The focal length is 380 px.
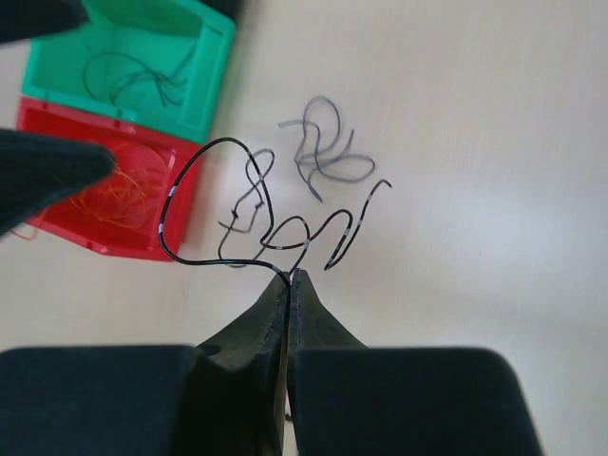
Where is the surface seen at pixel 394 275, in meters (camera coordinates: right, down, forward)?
(0.080, 0.041, 0.338)

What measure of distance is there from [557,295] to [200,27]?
397 mm

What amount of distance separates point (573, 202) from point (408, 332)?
0.171 meters

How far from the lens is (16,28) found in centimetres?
16.1

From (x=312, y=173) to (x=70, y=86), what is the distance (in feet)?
0.913

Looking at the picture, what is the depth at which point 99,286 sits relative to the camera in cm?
42.9

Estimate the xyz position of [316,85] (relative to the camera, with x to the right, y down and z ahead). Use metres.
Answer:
(0.010, -0.139, 0.358)

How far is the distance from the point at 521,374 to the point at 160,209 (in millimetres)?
353

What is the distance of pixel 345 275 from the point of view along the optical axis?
0.350 meters

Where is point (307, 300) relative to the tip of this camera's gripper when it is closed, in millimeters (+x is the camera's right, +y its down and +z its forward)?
(6, 1, -42)

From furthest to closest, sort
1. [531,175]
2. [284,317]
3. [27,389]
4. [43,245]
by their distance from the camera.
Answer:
[43,245]
[531,175]
[284,317]
[27,389]

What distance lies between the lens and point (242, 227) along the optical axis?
37.9 cm

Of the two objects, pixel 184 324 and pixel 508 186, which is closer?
pixel 508 186

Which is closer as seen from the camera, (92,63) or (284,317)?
(284,317)

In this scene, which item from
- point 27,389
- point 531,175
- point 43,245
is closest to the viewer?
point 27,389

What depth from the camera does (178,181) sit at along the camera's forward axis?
0.359 metres

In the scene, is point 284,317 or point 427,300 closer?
point 284,317

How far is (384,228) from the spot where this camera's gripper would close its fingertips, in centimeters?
20.7

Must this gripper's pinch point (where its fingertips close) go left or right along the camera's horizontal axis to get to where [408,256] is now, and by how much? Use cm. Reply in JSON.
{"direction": "right", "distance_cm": 9.6}

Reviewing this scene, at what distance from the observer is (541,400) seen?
0.305 meters

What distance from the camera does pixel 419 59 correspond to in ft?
1.087

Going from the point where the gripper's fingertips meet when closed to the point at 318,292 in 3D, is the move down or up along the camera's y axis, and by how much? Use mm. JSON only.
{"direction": "down", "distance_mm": 39}

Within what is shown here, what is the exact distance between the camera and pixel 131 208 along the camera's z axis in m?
0.413

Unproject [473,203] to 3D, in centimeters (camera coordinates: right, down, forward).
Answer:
(14.3, -2.3, 31.9)

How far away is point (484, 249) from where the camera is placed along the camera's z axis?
1.039ft

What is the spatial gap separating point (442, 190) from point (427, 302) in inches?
3.90

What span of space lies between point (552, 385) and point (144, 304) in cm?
39.6
